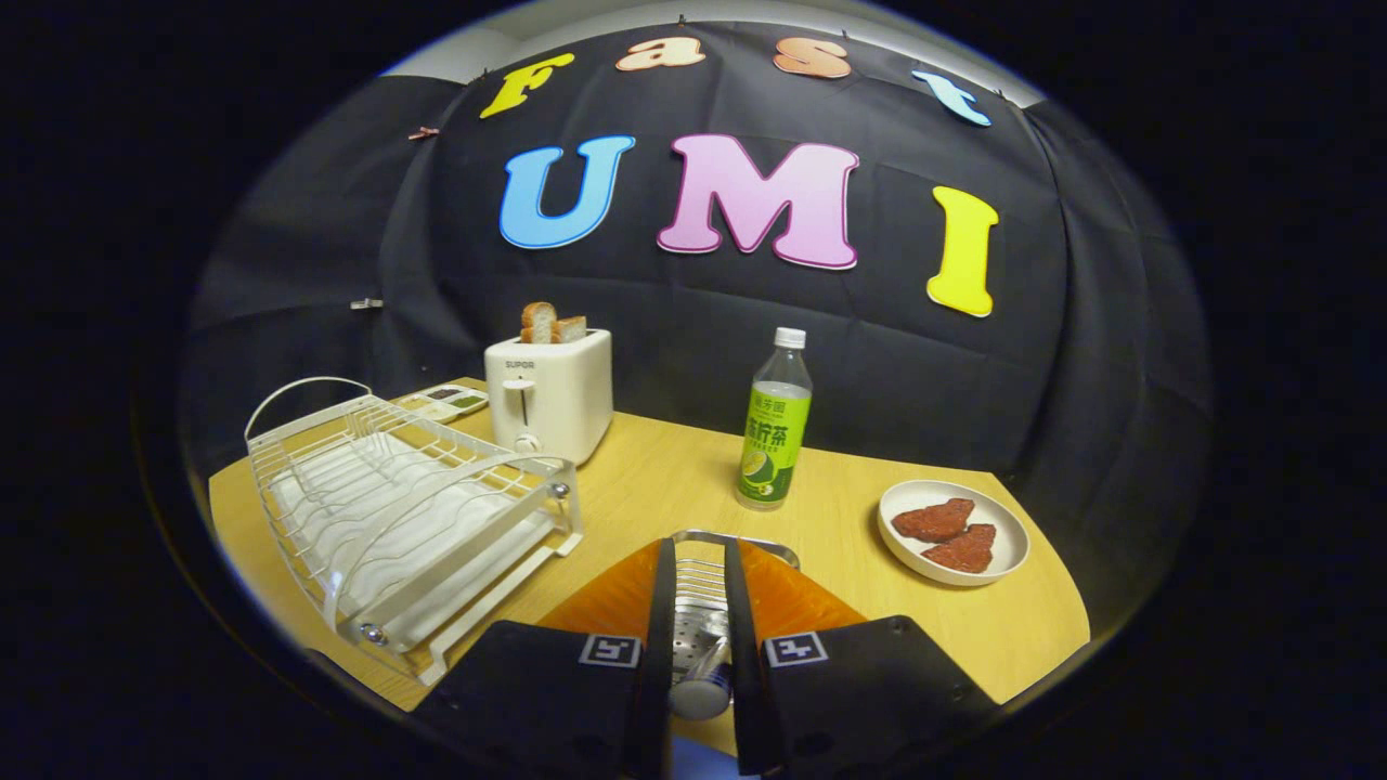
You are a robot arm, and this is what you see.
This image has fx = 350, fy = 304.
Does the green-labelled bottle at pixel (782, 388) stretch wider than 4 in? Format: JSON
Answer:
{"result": false}
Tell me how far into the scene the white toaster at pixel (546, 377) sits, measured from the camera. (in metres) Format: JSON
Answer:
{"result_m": 0.345}
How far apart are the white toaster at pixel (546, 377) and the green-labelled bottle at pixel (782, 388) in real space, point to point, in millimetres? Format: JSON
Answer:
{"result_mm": 240}
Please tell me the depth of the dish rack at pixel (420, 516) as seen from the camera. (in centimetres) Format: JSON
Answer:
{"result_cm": 25.9}
